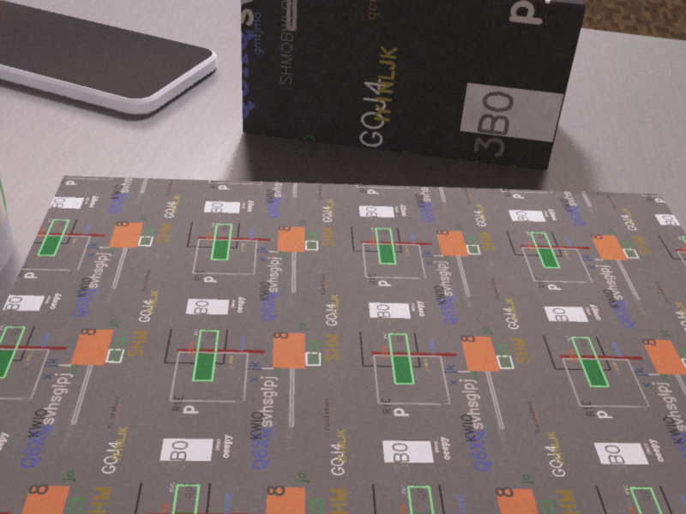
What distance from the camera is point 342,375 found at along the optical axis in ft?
0.74

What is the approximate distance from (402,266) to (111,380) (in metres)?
0.10

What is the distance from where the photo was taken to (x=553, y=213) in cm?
29.9

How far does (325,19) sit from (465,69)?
62 millimetres

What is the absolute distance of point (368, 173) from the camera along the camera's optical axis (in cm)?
35.3

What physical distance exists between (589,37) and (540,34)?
19.1 cm

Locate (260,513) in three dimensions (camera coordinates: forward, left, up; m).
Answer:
(0.188, 0.019, -0.059)

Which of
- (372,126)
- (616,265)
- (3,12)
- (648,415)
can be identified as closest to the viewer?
(648,415)

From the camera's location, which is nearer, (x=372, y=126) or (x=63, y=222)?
(x=63, y=222)

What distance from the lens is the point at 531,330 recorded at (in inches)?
9.68

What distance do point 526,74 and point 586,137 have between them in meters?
0.07

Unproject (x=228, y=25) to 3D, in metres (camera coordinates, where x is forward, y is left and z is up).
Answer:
(0.481, 0.067, 0.136)

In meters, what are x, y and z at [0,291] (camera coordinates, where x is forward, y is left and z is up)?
(0.276, 0.115, -0.012)

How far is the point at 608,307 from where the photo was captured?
0.844ft

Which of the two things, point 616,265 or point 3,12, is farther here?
point 3,12

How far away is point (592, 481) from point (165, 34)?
14.06 inches

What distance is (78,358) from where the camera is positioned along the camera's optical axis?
225 millimetres

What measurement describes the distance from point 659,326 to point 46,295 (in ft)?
0.61

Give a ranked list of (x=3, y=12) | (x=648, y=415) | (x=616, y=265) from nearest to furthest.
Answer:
(x=648, y=415) → (x=616, y=265) → (x=3, y=12)

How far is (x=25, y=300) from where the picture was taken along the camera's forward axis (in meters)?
0.24

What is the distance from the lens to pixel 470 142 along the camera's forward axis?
0.36 meters

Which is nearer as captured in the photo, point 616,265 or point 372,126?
point 616,265

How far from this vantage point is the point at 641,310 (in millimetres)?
257
